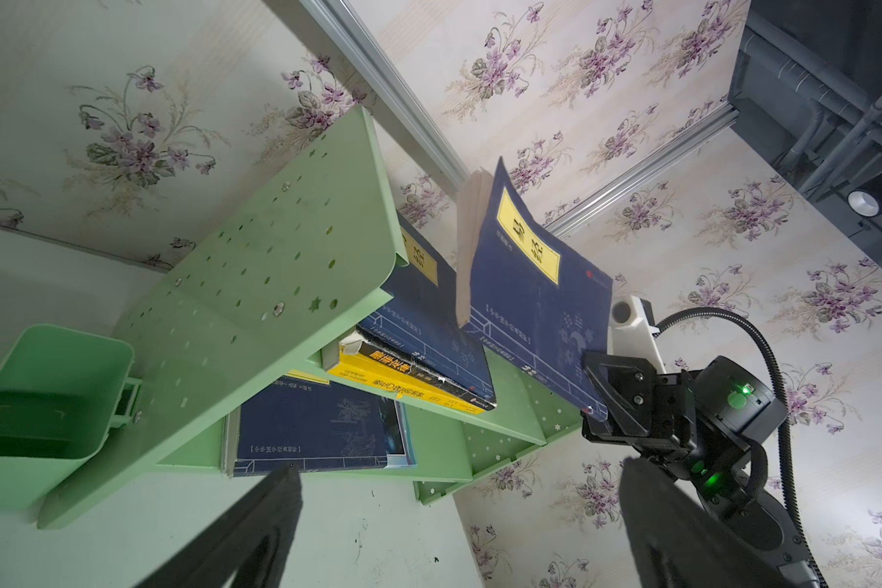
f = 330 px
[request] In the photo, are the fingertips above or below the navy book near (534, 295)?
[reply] below
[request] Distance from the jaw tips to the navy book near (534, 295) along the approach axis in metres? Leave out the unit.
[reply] 0.168
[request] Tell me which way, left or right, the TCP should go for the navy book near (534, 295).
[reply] right
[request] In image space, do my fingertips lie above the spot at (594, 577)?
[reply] yes
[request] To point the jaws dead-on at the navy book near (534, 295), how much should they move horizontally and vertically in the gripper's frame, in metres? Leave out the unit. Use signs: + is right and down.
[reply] (0.058, 0.032)
